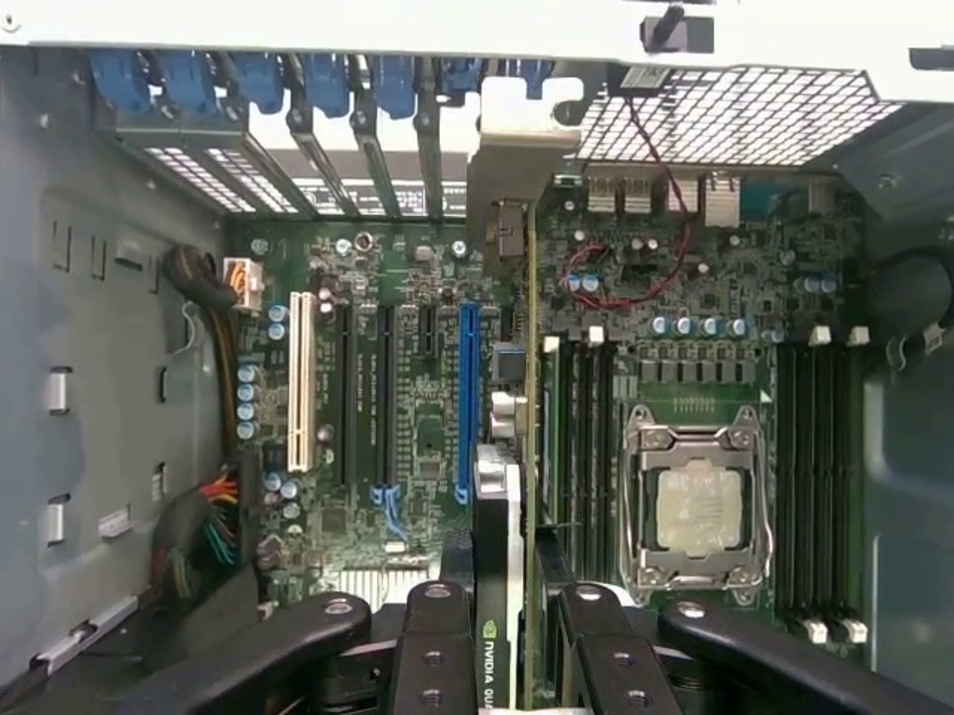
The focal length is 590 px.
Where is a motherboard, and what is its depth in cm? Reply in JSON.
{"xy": [404, 298], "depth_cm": 29.6}
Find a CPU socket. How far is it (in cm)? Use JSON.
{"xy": [696, 499], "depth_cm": 29.3}
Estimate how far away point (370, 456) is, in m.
0.292
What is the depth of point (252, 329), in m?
0.291
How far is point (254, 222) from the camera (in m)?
0.292
